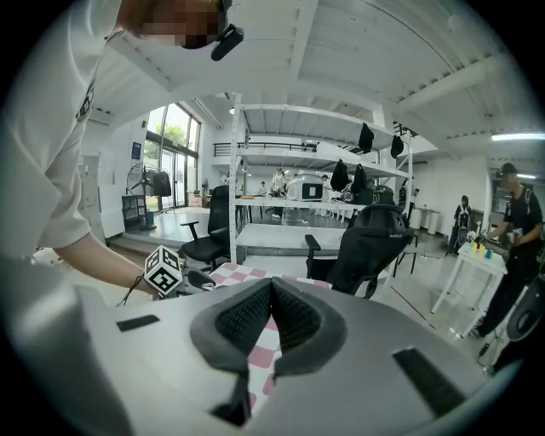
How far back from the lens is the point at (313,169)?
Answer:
1.55 m
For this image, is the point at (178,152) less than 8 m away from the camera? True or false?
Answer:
true
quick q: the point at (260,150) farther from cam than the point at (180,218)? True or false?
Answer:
false
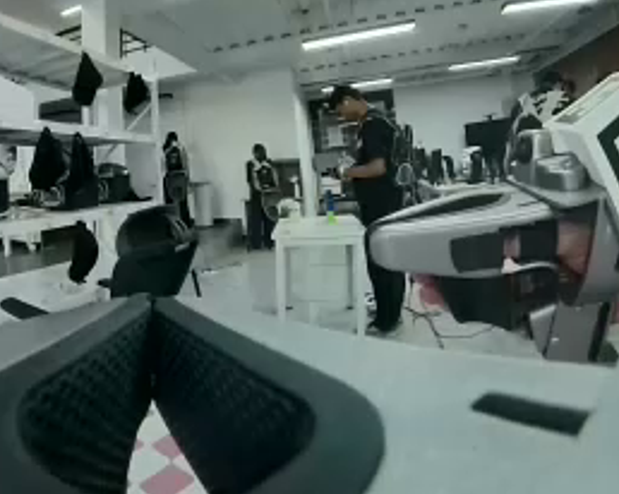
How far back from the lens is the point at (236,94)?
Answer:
4.90 m
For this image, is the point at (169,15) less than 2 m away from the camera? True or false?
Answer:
false
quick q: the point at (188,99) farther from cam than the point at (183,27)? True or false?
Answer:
true
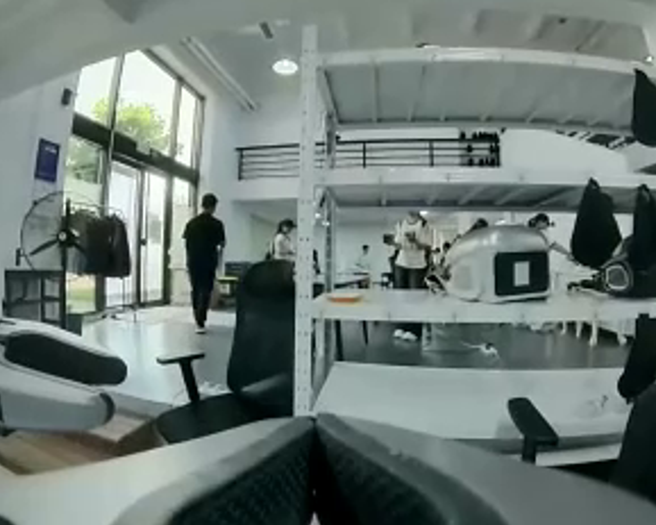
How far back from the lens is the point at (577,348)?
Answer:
3.00 m
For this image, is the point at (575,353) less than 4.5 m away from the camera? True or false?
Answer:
true
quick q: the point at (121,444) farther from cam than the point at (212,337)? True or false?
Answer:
false
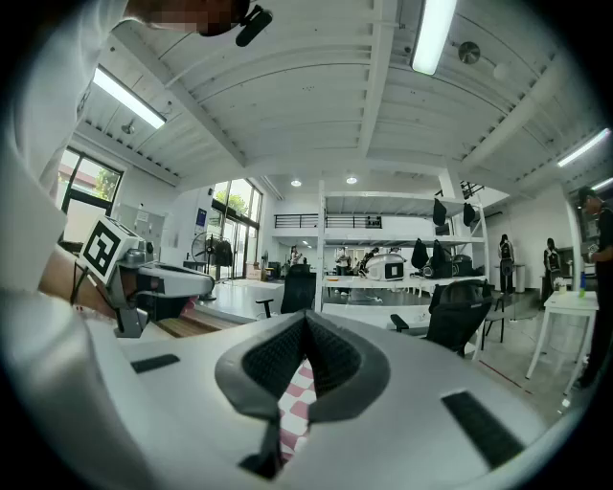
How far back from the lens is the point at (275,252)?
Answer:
6.52 m
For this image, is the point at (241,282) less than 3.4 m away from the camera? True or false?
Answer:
false
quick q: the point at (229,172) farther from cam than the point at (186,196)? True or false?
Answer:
false
